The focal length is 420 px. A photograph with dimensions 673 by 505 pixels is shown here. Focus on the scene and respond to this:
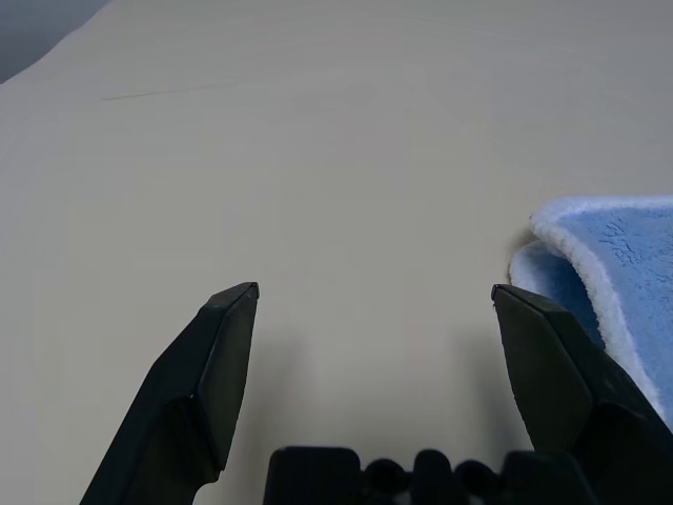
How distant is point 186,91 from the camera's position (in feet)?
1.19

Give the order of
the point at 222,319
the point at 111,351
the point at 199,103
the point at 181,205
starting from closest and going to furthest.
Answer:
the point at 222,319 → the point at 111,351 → the point at 181,205 → the point at 199,103

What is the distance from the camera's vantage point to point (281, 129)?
0.949ft

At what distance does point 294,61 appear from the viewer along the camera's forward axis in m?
0.38

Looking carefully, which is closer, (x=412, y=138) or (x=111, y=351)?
(x=111, y=351)

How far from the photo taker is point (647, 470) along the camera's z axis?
0.07 m

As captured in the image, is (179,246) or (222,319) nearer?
(222,319)

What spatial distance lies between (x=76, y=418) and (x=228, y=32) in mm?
446

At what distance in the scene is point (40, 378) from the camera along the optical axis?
157 mm

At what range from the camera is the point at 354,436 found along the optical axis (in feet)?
0.42

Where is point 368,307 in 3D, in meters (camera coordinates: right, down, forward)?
(0.013, 0.021, 0.166)

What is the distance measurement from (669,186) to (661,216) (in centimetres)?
5.2

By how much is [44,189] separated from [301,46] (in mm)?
267

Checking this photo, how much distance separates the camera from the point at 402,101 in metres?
0.30

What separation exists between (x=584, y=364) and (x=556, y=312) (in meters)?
0.02

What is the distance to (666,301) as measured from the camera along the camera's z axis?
0.14 metres

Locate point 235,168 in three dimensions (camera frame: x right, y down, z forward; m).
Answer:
(-0.063, -0.054, 0.257)

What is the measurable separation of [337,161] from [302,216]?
0.180 feet

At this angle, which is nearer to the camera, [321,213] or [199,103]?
[321,213]

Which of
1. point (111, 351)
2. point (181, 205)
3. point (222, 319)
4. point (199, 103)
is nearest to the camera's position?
point (222, 319)

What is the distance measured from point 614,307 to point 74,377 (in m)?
0.19

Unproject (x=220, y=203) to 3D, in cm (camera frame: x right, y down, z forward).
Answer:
(-6.5, -2.9, 23.1)

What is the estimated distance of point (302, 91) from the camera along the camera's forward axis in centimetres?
33.6
